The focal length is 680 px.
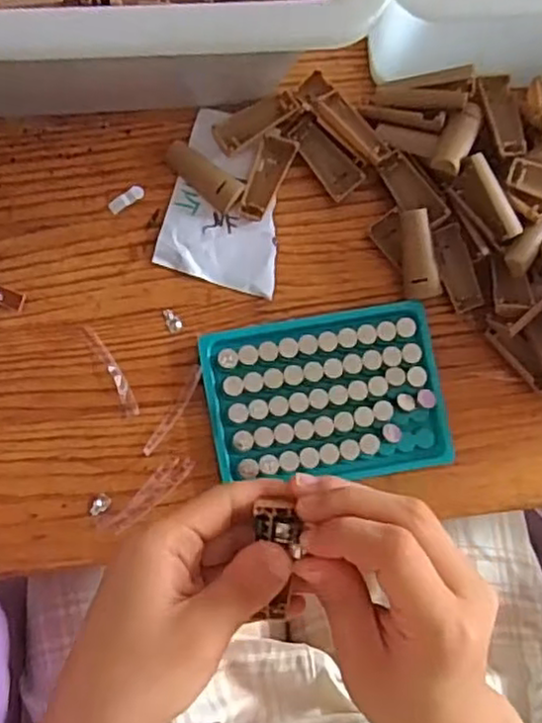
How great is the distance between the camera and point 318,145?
40.8cm

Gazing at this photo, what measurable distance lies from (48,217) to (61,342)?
0.073 m

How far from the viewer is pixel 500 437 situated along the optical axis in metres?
0.409

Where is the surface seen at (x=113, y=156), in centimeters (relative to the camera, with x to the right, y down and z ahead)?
(-9.3, -11.9, 39.7)

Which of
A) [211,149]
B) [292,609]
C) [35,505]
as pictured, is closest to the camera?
[292,609]

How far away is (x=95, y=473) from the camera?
37.2 centimetres

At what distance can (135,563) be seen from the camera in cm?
24.8

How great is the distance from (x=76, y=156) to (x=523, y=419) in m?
0.301

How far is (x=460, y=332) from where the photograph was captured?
0.413 metres

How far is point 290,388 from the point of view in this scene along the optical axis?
1.267 ft

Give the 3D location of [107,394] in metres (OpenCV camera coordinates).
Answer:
(-0.093, 0.019, 0.378)

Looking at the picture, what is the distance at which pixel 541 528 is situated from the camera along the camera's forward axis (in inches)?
20.74

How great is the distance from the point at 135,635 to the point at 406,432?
213 mm

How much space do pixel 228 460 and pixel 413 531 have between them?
149 mm

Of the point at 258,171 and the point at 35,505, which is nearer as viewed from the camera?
the point at 35,505

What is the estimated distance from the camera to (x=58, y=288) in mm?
382

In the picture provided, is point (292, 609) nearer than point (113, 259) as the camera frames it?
Yes

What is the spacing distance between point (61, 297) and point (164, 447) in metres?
0.104

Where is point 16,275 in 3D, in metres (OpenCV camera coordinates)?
(-0.145, -0.049, 0.379)

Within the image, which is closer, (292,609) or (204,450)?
(292,609)

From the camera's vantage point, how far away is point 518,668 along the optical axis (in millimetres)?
406

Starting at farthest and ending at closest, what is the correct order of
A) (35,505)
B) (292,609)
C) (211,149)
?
(211,149)
(35,505)
(292,609)

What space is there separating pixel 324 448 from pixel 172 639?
6.57 inches
